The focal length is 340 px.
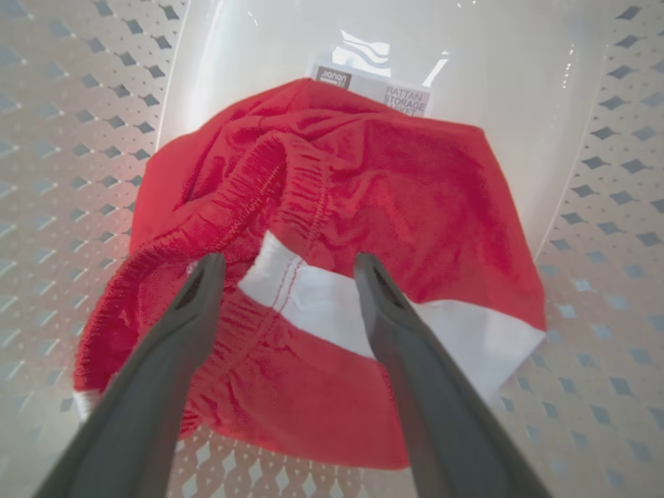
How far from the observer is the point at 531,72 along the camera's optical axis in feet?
0.537

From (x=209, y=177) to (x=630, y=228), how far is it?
159mm

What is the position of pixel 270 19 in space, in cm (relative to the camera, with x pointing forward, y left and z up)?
(15.8, 2.9, 11.2)

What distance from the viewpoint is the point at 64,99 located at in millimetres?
108

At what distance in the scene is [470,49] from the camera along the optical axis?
0.165 meters

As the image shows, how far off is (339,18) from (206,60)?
2.69 inches

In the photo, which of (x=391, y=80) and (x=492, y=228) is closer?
(x=492, y=228)

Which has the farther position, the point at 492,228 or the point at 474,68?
the point at 474,68

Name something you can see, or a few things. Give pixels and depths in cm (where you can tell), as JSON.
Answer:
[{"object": "red shorts", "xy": [384, 180]}, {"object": "printed label", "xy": [405, 97], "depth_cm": 17.2}]

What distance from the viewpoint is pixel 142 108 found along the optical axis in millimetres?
147

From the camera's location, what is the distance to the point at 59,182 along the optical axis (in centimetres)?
11.6

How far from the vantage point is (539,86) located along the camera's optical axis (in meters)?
0.164

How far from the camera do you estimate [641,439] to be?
0.106 meters

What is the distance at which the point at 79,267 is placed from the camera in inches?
5.28

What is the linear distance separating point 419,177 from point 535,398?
0.101m

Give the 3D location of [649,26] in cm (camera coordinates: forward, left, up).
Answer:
(12.6, -11.8, 8.2)

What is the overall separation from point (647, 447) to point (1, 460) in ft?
0.657

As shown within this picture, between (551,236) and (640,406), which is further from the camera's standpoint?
(551,236)
